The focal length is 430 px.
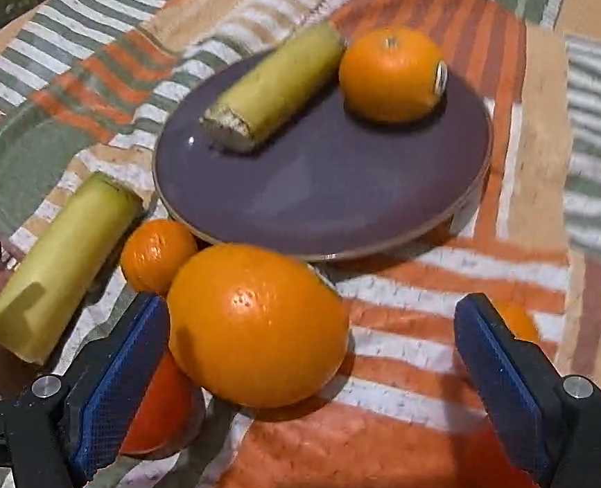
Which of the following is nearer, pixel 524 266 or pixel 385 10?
pixel 524 266

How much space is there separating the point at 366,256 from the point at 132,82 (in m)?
0.25

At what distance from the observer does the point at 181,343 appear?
13.9cm

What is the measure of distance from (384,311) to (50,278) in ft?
0.50

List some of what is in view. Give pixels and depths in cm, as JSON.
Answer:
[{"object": "purple plate", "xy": [322, 183], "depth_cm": 22.4}, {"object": "orange", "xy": [392, 73], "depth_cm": 21.4}]

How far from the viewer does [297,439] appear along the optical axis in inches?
5.88

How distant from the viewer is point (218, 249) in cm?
14.9

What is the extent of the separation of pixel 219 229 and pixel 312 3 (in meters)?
0.24

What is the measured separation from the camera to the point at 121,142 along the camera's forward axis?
10.68 inches

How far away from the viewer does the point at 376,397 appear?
0.520 feet

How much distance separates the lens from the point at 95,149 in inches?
10.59

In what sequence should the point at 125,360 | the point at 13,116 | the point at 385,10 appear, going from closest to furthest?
the point at 125,360
the point at 13,116
the point at 385,10

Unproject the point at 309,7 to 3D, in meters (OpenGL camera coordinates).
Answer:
(0.007, 0.204, -0.330)

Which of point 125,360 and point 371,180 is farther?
point 371,180

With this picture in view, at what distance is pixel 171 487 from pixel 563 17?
48.3 cm

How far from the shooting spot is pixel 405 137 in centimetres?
23.6

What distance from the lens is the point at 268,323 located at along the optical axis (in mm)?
131

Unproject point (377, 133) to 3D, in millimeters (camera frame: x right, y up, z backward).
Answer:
(45, 64, -241)
